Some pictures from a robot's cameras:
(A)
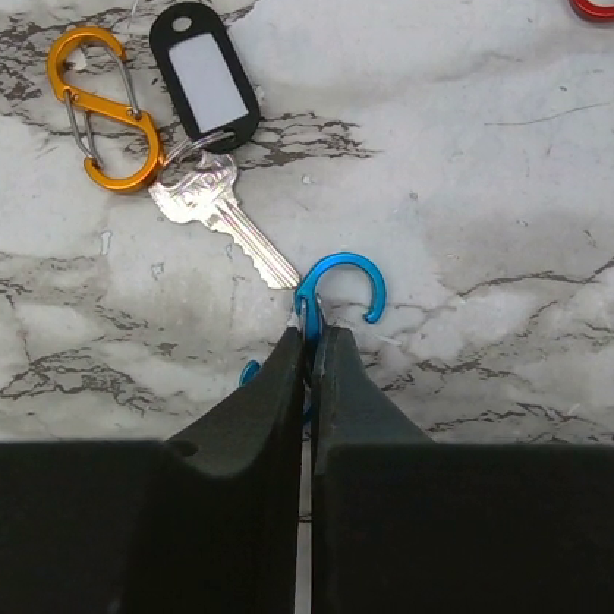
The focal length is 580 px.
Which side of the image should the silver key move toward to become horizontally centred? right
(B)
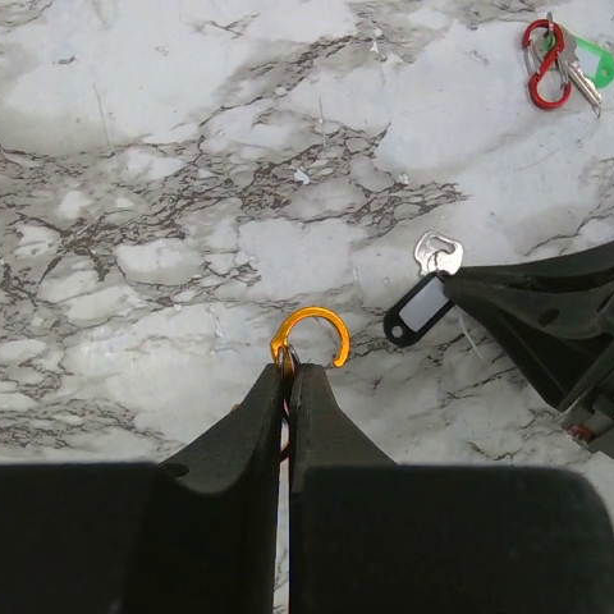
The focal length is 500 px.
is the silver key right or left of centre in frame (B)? right
